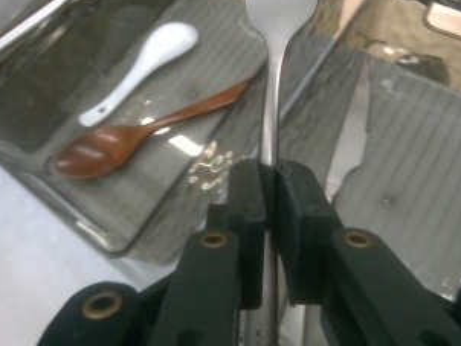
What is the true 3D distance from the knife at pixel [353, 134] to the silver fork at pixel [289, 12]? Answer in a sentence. Measured in 3D, the distance from the knife at pixel [353, 134] to the silver fork at pixel [289, 12] is 7.0 in.
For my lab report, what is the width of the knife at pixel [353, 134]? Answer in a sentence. From the image, the width of the knife at pixel [353, 134] is estimated at 0.8 in.
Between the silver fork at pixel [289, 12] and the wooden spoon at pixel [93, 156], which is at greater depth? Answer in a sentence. For the silver fork at pixel [289, 12] versus the wooden spoon at pixel [93, 156], the deeper object is the wooden spoon.
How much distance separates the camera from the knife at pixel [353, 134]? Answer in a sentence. As far as I can tell, the knife at pixel [353, 134] is 10.0 in from the camera.
